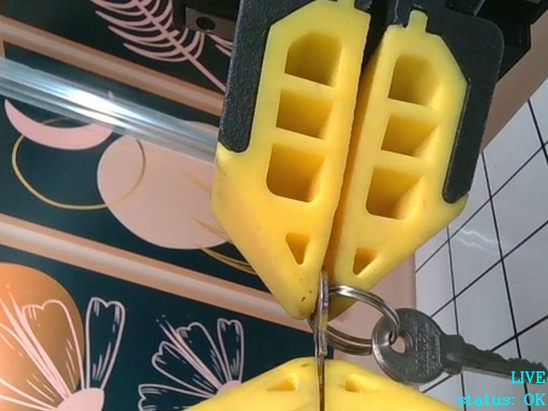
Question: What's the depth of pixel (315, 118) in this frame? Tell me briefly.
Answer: The range from the camera to pixel (315, 118) is 9.8 centimetres.

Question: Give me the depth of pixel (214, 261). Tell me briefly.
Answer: From the viewpoint of this photo, pixel (214, 261) is 71.9 centimetres away.

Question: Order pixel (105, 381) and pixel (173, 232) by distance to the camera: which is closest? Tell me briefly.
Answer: Of pixel (105, 381) and pixel (173, 232), the one in front from the camera's view is pixel (105, 381).

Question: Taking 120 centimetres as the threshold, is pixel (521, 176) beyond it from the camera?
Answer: Nope

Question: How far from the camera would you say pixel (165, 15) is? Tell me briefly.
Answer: In camera coordinates, pixel (165, 15) has a depth of 67.3 centimetres.

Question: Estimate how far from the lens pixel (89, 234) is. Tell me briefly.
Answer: The estimated depth of pixel (89, 234) from the camera is 68.4 centimetres.

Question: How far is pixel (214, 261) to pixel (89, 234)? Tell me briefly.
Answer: The distance separating pixel (214, 261) and pixel (89, 234) is roughly 17.6 centimetres.

